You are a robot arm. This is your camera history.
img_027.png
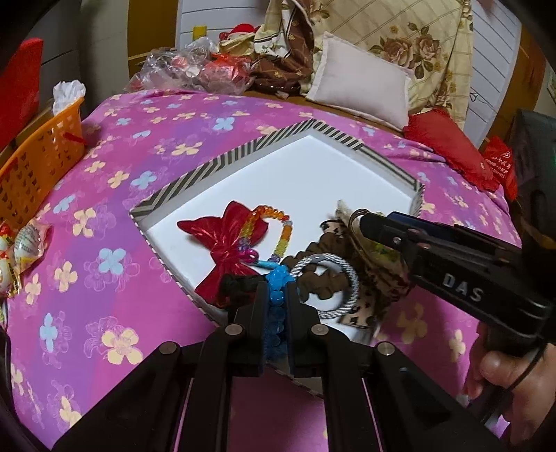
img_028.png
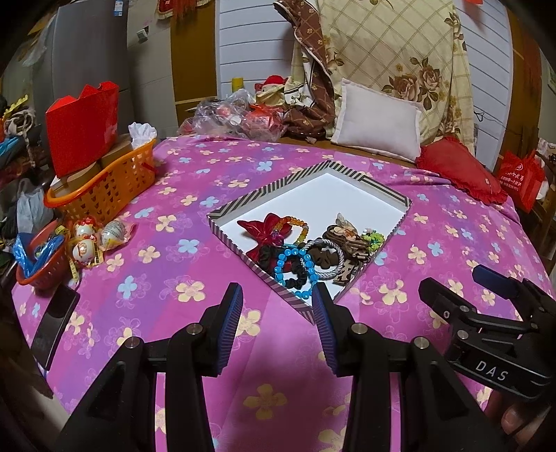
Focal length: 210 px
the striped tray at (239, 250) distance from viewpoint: 27.6 centimetres.
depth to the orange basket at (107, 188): 34.5 centimetres.
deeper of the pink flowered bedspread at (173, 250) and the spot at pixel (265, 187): The spot at pixel (265, 187).
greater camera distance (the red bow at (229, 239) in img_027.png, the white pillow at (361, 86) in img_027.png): The white pillow.
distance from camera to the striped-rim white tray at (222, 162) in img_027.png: 23.5 centimetres.
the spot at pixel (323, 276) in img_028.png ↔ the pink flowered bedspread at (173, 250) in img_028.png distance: 23.4 centimetres.
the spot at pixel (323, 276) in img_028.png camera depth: 27.2 centimetres.
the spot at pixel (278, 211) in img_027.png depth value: 23.7 centimetres.
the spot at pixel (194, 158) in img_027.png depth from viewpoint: 28.6 centimetres.
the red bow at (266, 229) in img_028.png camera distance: 32.3 centimetres.
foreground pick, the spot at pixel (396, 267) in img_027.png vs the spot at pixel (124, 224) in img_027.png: The spot at pixel (396, 267) in img_027.png.
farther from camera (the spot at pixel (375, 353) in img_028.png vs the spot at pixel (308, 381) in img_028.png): The spot at pixel (308, 381) in img_028.png.
